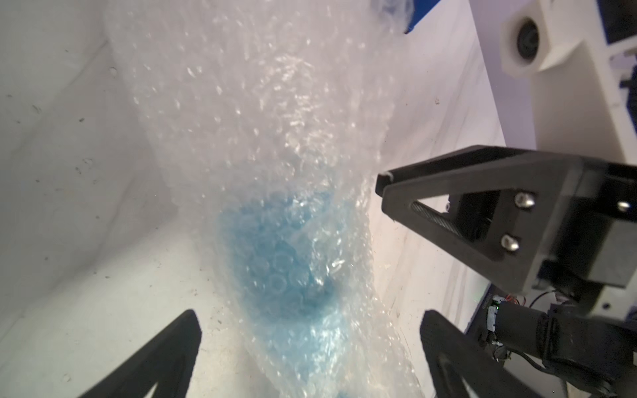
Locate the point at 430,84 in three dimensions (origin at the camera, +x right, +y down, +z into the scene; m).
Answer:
(0.157, -0.143, 0.303)

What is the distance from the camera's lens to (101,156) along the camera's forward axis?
12.8 centimetres

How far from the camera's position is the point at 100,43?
0.129 m

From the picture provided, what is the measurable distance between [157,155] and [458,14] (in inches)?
17.97

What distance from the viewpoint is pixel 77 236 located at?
12.2 cm

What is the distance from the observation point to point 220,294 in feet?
0.521

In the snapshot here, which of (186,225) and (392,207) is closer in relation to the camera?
(392,207)

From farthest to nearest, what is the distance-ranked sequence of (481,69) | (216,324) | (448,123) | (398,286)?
(481,69), (448,123), (398,286), (216,324)

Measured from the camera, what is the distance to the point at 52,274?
0.117 m

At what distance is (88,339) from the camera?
0.123m

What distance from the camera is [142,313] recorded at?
0.136m

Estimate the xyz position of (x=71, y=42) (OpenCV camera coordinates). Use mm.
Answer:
(-136, -80, 123)

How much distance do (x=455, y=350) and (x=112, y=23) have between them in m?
0.227

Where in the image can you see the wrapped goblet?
(275, 258)

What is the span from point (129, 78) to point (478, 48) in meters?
0.498

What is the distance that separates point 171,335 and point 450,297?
351mm

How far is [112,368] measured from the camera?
0.128 metres

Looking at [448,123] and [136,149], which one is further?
[448,123]
